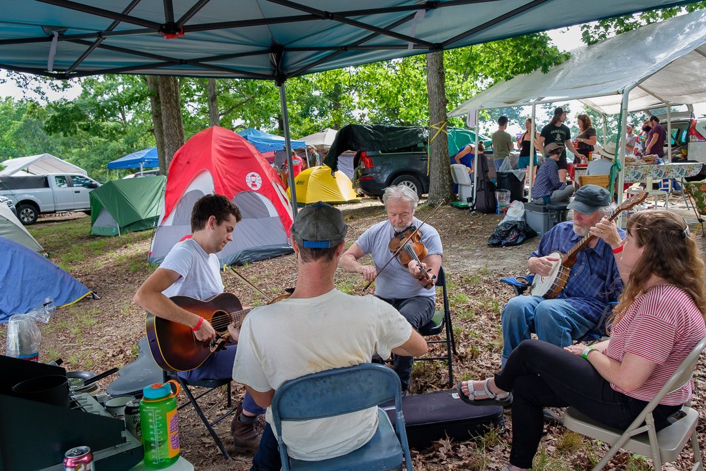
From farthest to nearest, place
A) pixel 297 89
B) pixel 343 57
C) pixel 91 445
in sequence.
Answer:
pixel 297 89, pixel 343 57, pixel 91 445

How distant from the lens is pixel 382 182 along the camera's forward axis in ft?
36.9

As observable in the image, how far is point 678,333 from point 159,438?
198 centimetres

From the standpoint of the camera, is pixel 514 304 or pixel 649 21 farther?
pixel 649 21

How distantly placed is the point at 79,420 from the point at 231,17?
2612 mm

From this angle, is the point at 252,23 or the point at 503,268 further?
the point at 503,268

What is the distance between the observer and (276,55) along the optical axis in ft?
12.8

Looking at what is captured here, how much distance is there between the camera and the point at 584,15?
10.4 ft

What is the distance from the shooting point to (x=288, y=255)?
7480 millimetres

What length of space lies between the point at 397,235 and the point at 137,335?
3.13 m

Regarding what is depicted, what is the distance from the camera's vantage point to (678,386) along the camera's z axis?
181cm

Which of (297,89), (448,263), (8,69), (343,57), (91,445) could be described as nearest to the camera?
(91,445)

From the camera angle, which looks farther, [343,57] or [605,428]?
[343,57]

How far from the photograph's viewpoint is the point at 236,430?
2777 millimetres

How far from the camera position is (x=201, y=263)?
2.85m

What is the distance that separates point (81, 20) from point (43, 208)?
15.4 m

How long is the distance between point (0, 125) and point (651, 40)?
62.3 metres

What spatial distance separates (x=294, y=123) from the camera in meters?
25.0

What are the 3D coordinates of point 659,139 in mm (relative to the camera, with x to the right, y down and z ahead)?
(6454, -2028, 9984)

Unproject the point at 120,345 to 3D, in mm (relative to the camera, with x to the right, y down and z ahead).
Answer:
(-2275, 1078, 4648)

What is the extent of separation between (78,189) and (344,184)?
9.61 meters

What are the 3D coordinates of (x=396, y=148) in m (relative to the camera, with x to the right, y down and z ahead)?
(1.01, -2.02, 11.08)

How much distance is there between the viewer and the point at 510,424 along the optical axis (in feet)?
9.34
